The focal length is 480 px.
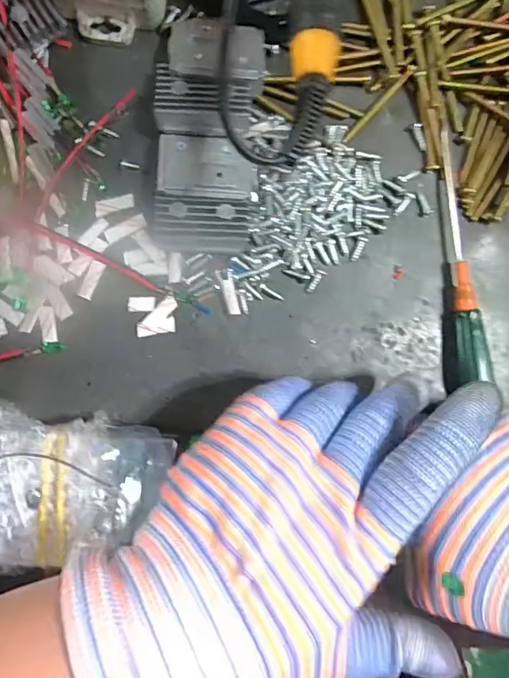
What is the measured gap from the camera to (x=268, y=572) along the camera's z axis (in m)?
0.159

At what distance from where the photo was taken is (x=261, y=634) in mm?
156

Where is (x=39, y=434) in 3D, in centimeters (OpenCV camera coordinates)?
(-9.7, 4.3, 21.5)

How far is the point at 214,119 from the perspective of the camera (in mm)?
232

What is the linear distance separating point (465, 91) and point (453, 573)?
0.239 m

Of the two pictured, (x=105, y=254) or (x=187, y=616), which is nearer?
(x=187, y=616)

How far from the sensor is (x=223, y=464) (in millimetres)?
175

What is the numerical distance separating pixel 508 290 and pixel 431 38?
0.141m

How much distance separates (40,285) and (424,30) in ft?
0.783

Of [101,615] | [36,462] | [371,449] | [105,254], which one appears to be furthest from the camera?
[105,254]

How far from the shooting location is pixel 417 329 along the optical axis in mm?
259

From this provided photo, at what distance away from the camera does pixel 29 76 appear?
0.760 feet

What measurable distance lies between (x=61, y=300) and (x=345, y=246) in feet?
0.484

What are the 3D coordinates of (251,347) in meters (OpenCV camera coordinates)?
(-0.002, 0.004, 0.249)

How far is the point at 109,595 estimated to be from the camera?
158 mm

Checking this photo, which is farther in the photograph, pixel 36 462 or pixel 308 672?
pixel 36 462

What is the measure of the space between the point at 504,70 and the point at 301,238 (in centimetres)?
14.7

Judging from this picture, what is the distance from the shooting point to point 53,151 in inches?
9.27

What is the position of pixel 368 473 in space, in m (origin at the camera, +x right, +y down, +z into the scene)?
(0.043, 0.050, 0.177)

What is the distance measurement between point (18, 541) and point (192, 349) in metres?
0.117

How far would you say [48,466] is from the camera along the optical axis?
215mm

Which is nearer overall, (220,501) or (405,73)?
(220,501)

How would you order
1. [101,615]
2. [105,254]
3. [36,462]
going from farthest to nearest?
[105,254] > [36,462] > [101,615]
